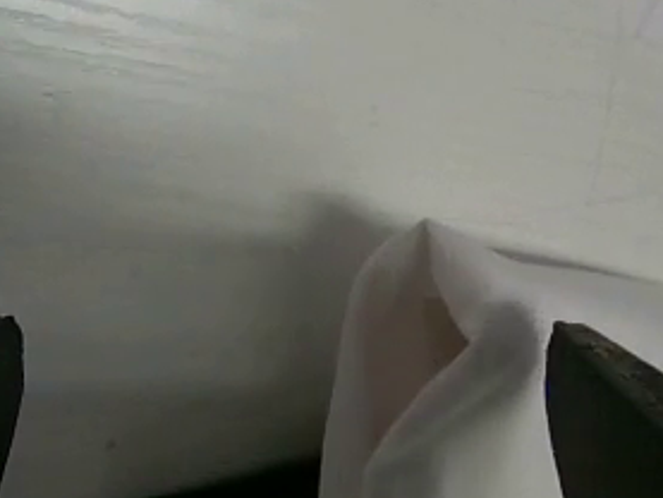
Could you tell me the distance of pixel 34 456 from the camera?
0.167 meters

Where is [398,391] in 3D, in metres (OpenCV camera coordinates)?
(0.013, 0.028, 0.188)

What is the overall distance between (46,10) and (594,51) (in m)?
0.121

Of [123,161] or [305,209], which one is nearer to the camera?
[123,161]

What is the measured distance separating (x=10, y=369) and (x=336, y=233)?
0.069 meters

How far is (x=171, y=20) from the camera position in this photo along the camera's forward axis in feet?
0.517

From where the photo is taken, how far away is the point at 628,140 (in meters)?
0.222

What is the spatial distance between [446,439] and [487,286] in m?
0.031

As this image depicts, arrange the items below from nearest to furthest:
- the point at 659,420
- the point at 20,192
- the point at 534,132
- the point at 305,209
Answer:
the point at 659,420, the point at 20,192, the point at 305,209, the point at 534,132

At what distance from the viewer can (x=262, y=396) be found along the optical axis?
0.622 ft

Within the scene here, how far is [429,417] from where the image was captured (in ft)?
0.582

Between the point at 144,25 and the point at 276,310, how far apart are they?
0.200 ft

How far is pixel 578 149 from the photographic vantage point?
0.215m

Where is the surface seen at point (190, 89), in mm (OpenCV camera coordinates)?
(-25, -28, 163)

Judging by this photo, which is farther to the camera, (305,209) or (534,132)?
(534,132)

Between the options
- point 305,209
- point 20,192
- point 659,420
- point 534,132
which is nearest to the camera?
point 659,420

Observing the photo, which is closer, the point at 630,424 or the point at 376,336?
the point at 630,424

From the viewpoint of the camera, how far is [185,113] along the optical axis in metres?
0.164

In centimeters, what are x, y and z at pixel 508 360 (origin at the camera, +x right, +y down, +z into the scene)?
(3.4, 2.1, 18.2)

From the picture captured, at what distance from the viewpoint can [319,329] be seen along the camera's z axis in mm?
192

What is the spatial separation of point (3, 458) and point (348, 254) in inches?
3.07

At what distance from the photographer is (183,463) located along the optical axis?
0.605ft

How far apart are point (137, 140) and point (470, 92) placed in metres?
0.072
